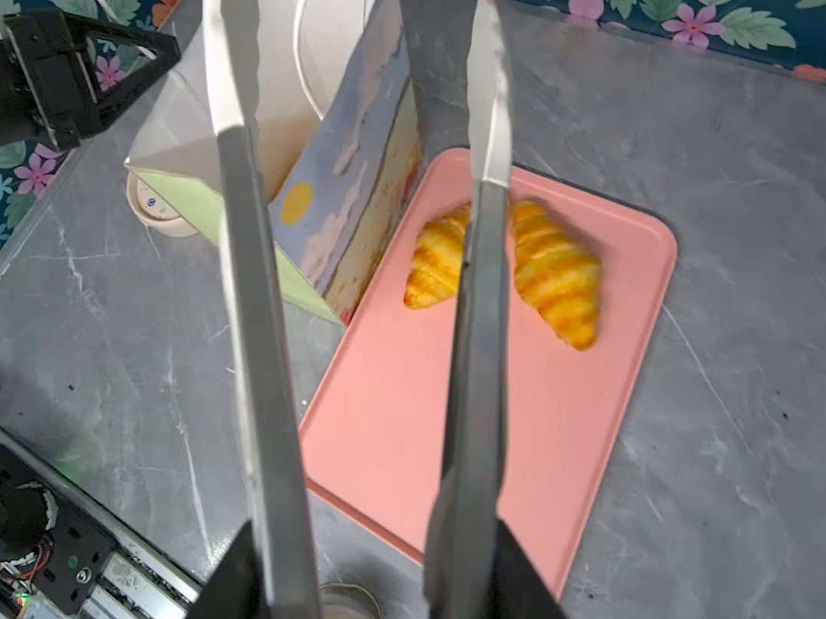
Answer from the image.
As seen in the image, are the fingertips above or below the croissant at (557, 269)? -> The fingertips appear below the croissant at (557, 269) in the image.
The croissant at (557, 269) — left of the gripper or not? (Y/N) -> N
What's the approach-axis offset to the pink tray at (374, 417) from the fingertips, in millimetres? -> Something like 326 millimetres.
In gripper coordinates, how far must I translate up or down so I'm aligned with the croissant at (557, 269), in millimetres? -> Shift 143 millimetres down.
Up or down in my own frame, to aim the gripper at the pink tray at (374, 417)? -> You'd move down.
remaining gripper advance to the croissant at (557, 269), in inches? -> I'd say 14.2 inches.
